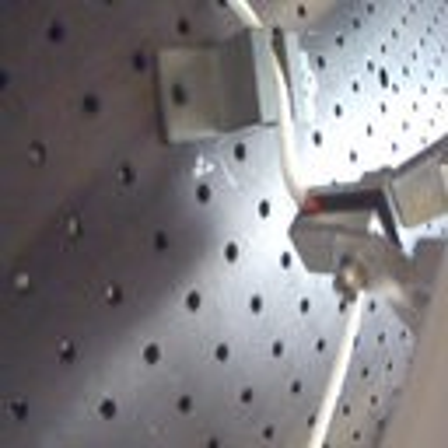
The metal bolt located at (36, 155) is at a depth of 13.7 centimetres.
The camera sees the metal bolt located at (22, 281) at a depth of 13.3 centimetres.
